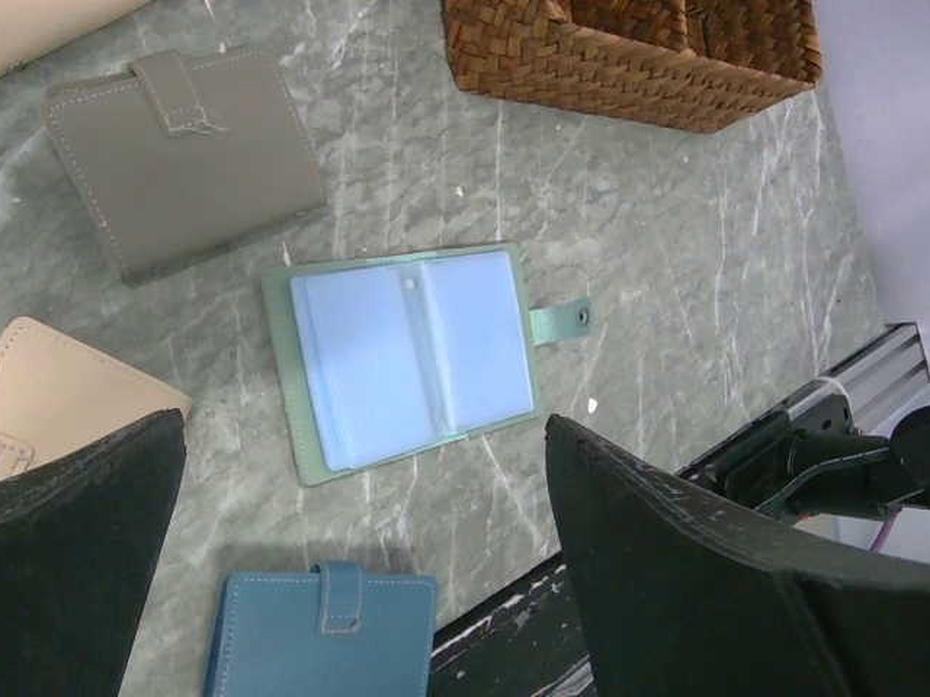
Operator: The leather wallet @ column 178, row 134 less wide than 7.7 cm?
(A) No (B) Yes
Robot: A
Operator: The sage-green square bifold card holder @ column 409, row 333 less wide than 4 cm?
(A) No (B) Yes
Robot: A
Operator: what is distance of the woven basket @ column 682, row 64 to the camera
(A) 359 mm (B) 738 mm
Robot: A
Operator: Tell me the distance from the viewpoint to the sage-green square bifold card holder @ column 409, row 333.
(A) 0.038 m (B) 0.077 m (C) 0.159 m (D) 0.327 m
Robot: D
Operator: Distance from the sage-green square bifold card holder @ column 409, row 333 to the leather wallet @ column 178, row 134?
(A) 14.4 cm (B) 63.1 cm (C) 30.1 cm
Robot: A
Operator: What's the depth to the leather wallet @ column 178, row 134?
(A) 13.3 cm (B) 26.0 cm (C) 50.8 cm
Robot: B
